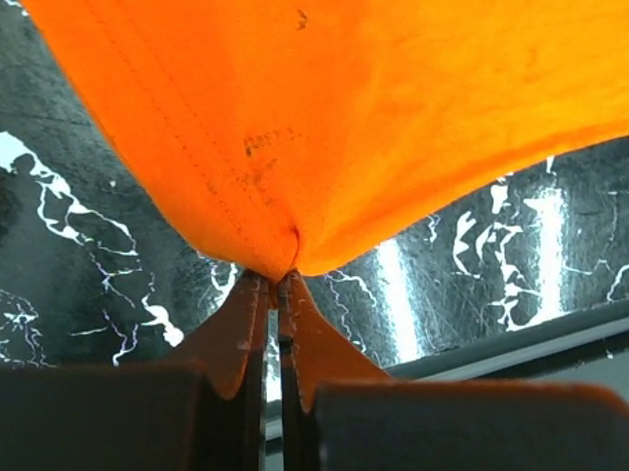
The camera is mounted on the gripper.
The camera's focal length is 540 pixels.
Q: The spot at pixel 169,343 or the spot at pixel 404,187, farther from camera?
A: The spot at pixel 169,343
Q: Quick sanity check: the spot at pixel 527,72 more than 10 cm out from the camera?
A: Yep
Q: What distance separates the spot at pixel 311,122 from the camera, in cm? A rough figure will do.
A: Around 19 cm
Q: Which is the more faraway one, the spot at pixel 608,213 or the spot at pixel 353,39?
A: The spot at pixel 608,213
